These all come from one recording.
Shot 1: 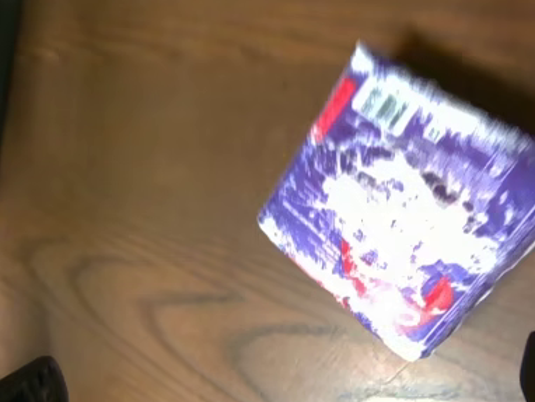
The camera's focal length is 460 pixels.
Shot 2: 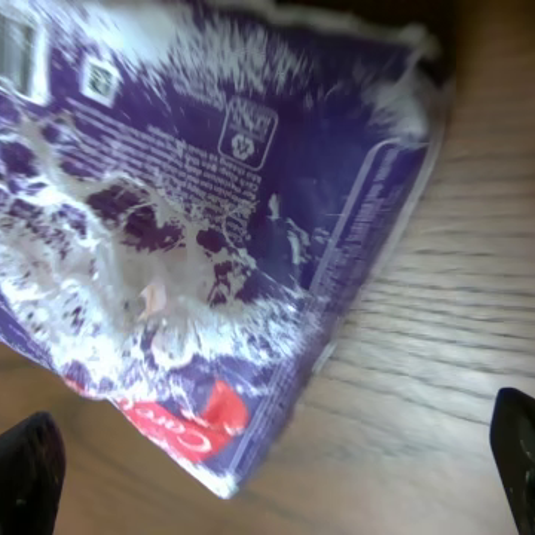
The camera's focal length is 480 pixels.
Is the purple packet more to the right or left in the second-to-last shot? Right
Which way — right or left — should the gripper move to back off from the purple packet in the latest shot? Right
